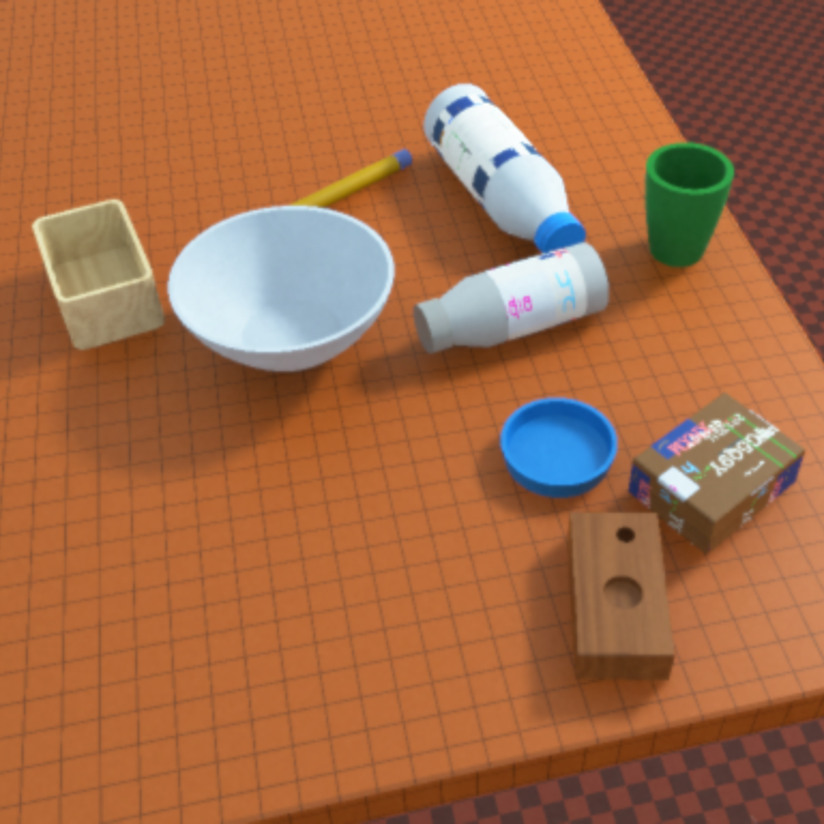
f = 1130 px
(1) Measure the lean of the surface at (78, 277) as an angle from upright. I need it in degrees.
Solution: 90
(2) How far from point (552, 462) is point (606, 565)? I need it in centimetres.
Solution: 8.7
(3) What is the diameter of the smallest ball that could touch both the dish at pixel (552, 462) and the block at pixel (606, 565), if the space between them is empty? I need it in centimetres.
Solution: 2.4
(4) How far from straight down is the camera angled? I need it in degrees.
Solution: 43
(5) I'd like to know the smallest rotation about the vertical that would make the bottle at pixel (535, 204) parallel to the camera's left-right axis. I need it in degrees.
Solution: 66
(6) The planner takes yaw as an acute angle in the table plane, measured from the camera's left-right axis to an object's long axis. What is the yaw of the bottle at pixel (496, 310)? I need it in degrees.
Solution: 22
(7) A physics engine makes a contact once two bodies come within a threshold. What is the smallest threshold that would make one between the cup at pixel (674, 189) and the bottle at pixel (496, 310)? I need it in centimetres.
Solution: 5.3
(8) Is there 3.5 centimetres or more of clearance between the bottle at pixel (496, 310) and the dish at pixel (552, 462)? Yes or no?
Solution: yes
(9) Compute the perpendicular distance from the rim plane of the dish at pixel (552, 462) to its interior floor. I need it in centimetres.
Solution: 1.0
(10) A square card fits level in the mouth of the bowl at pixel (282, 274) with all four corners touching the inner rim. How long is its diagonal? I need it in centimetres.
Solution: 12.2
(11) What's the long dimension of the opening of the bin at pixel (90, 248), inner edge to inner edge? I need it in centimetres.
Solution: 8.0
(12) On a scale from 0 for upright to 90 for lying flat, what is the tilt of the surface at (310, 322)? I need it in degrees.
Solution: 90
